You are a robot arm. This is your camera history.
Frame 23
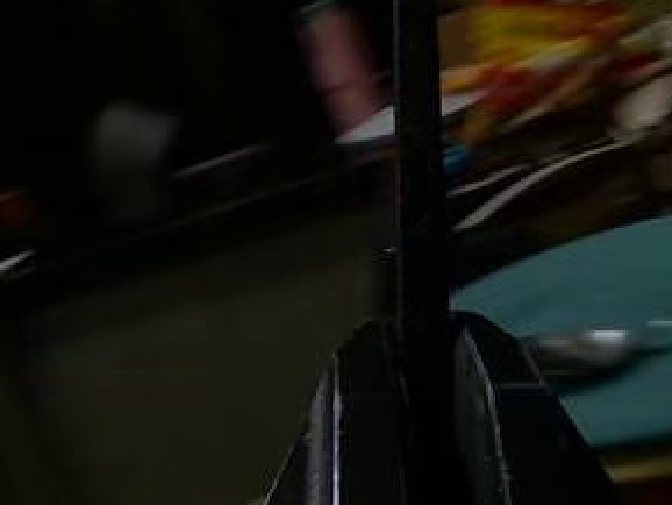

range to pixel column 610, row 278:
17.0 inches
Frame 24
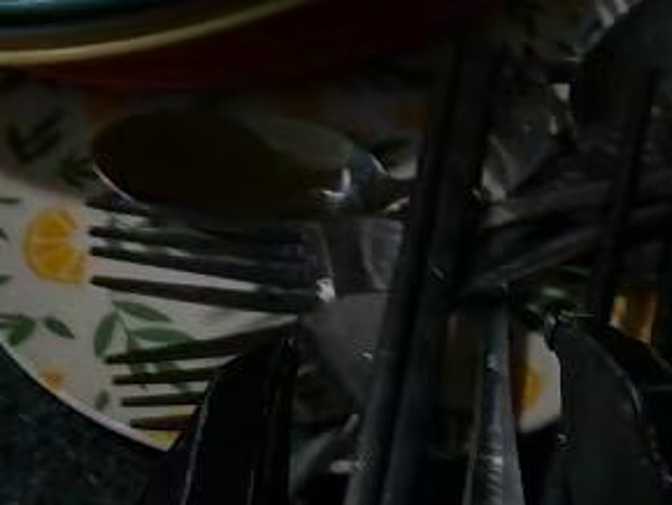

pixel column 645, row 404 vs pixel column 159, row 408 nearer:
Pixel column 645, row 404
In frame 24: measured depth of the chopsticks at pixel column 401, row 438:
6.3 inches
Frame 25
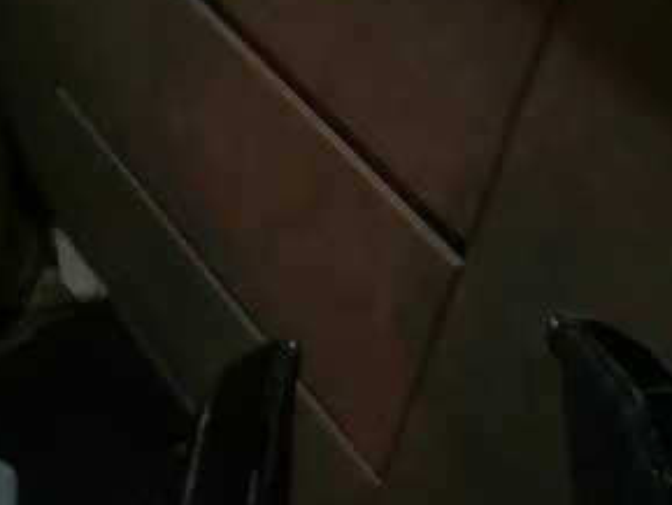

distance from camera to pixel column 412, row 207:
17.7 inches
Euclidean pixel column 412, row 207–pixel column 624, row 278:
4.9 inches
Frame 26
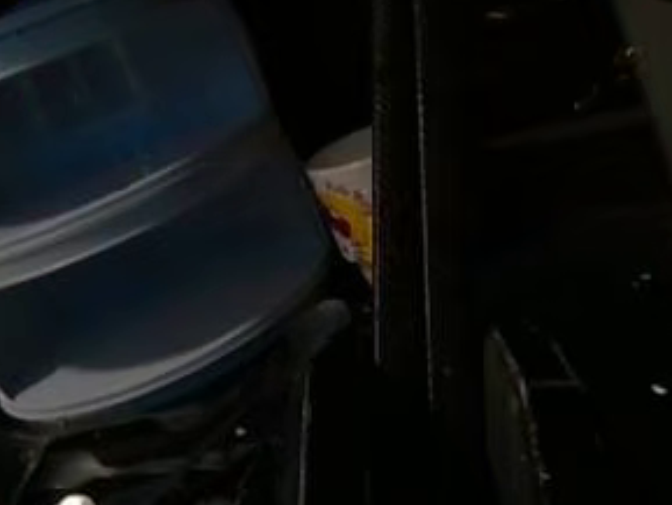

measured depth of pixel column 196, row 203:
22.8 inches
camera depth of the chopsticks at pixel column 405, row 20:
4.8 inches
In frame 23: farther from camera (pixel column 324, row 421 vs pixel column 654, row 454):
Pixel column 654, row 454
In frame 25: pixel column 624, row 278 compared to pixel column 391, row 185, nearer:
Pixel column 624, row 278
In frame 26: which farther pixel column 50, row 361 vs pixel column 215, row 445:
Pixel column 50, row 361
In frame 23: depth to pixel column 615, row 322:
15.6 inches
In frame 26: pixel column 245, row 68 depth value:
24.5 inches
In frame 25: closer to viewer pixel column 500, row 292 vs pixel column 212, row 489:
Pixel column 212, row 489
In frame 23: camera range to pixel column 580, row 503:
2.9 inches
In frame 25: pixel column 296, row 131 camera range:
20.2 inches
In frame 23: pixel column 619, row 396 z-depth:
12.6 inches
